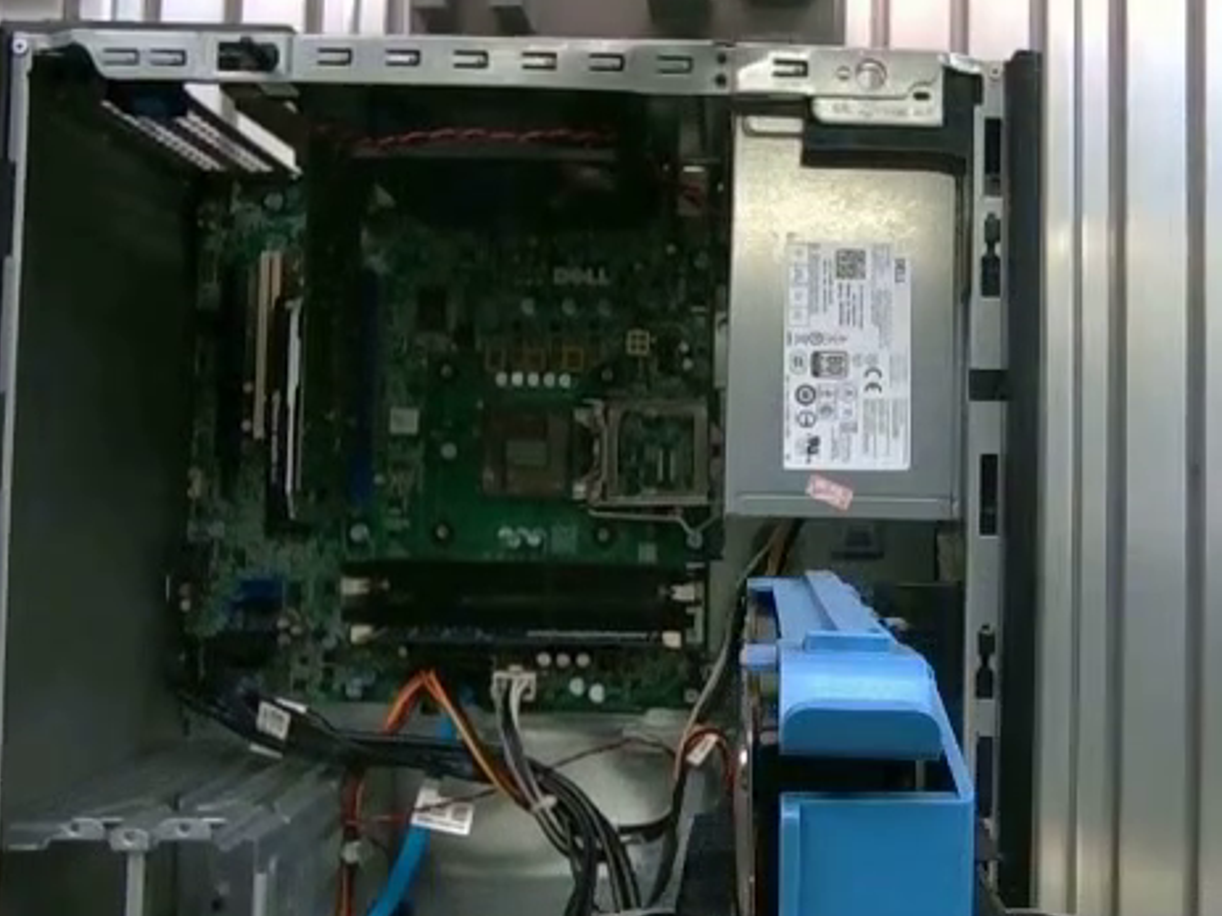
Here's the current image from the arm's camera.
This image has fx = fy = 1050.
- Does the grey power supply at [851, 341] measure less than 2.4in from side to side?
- No
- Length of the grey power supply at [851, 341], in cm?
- 11.6cm
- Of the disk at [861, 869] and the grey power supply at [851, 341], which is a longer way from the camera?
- The grey power supply
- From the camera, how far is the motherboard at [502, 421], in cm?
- 48.9cm
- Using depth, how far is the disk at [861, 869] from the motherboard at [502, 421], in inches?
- 16.0in
